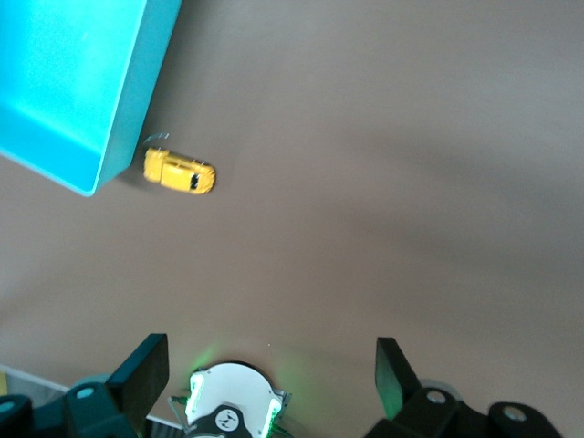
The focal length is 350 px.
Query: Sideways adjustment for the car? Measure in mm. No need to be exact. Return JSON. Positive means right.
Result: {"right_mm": -156}
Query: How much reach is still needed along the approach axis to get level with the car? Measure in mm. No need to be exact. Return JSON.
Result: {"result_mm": 362}
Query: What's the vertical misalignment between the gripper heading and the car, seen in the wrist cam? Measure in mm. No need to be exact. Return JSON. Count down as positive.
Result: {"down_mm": -104}
